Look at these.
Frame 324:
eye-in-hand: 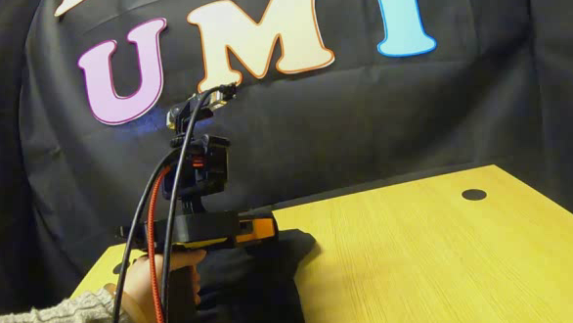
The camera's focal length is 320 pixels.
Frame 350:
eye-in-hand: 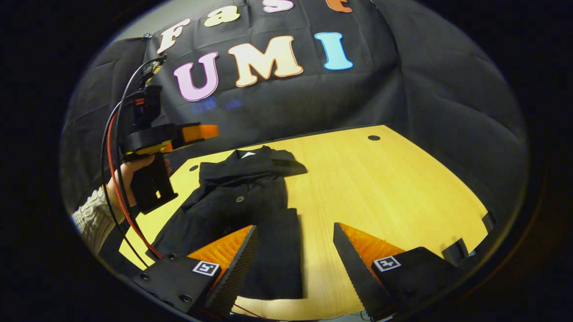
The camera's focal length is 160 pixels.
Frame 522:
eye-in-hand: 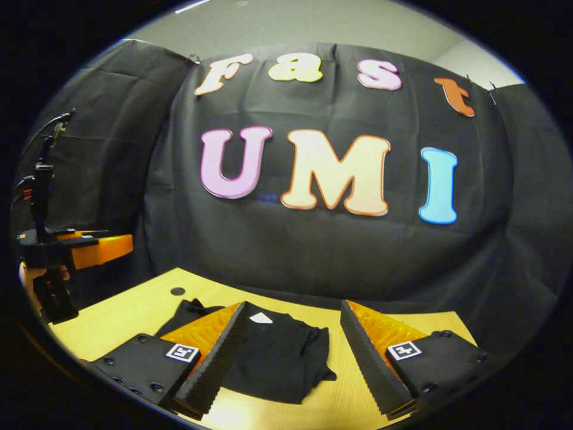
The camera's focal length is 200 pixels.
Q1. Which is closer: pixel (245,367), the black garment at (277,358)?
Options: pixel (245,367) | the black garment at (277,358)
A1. pixel (245,367)

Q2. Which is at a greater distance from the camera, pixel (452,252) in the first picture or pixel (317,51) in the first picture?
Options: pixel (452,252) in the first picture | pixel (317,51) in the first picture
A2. pixel (317,51) in the first picture

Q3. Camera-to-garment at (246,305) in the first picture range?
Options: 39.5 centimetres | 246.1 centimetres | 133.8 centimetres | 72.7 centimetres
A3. 39.5 centimetres

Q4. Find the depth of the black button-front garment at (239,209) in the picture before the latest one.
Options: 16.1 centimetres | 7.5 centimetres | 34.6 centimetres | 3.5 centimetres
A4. 34.6 centimetres

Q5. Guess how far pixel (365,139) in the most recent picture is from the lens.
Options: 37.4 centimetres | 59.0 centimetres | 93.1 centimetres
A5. 59.0 centimetres

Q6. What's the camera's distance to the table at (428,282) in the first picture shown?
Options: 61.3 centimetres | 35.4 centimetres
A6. 35.4 centimetres

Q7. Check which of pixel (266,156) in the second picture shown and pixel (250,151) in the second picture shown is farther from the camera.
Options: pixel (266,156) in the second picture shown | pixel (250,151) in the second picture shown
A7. pixel (250,151) in the second picture shown

